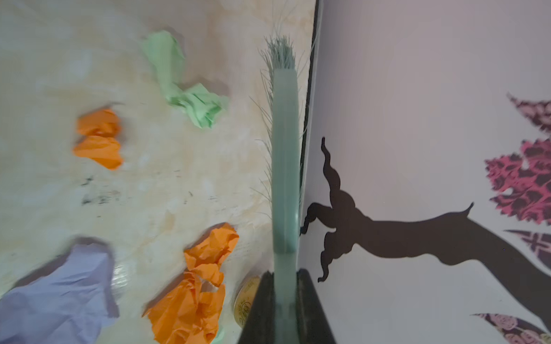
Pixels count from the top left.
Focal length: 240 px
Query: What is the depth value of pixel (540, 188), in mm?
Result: 242 millimeters
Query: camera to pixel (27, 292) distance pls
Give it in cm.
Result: 19.1 centimeters
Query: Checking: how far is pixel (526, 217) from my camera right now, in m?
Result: 0.252 meters
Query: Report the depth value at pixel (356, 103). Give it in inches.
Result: 15.2 inches
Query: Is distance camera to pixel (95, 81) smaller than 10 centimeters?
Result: No
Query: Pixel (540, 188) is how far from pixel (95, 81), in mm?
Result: 437 millimeters
